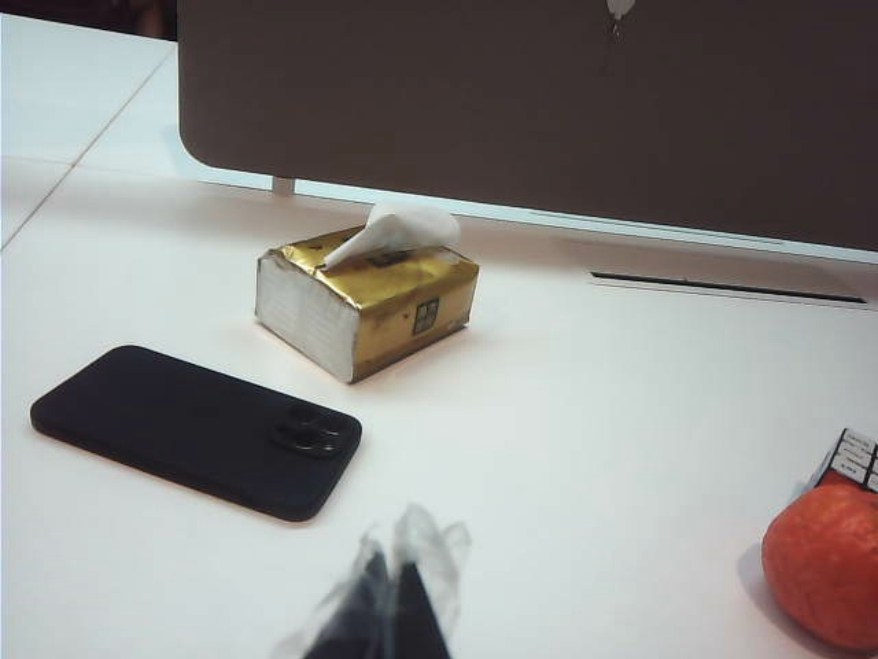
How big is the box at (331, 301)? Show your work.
Physical size ≈ 15.9 cm
Endpoints: (256, 285), (462, 329)
Apparent size = √((462 − 256)² + (329 − 285)²) = 211 px
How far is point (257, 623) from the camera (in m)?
0.260
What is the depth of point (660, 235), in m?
0.813
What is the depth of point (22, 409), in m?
0.335
